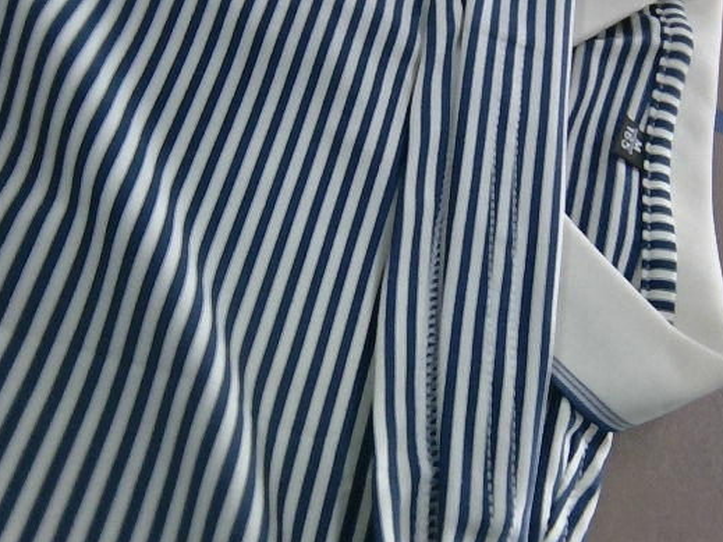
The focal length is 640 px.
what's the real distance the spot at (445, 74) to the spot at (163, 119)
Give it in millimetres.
85 millimetres
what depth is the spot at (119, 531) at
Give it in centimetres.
14.8 centimetres
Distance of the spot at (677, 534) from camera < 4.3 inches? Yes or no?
No
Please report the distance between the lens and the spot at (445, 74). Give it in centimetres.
19.9 centimetres
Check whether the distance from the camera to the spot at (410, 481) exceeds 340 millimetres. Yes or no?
No
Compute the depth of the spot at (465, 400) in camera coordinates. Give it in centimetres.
16.8 centimetres
